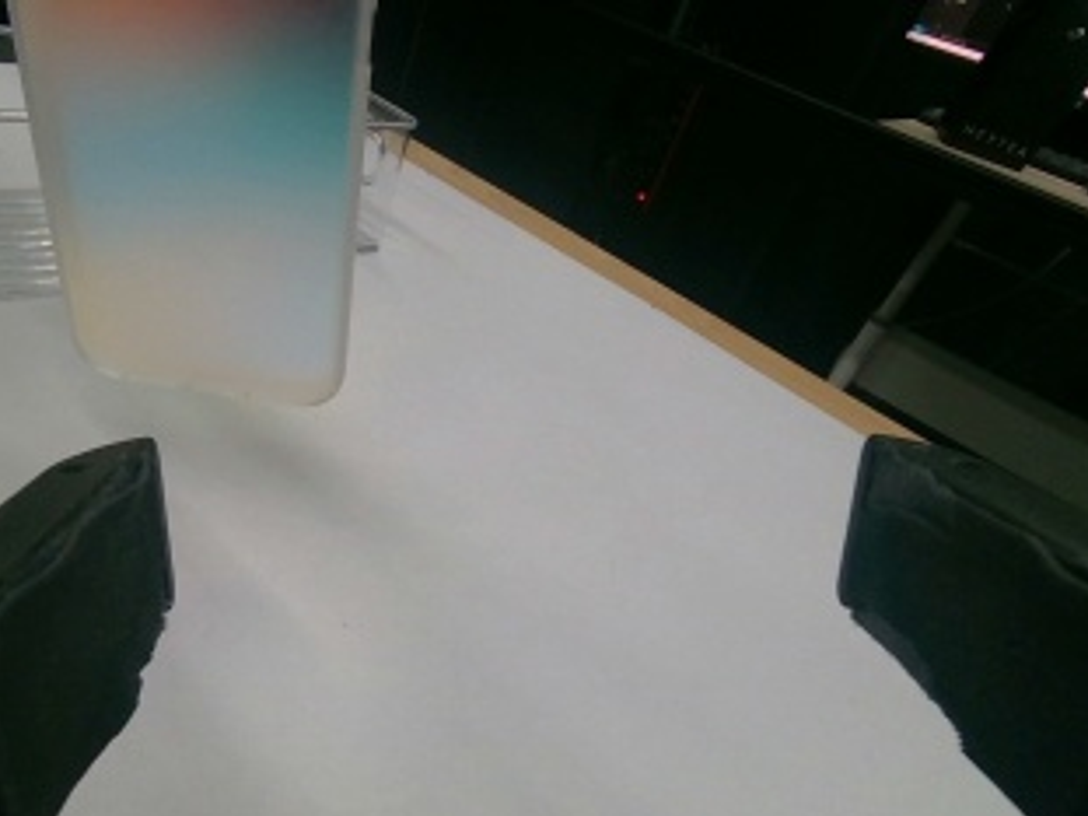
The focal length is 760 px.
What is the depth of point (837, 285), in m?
1.590
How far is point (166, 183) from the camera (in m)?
0.175
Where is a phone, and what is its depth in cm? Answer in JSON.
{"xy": [197, 96], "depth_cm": 16.3}
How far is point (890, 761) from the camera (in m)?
0.235
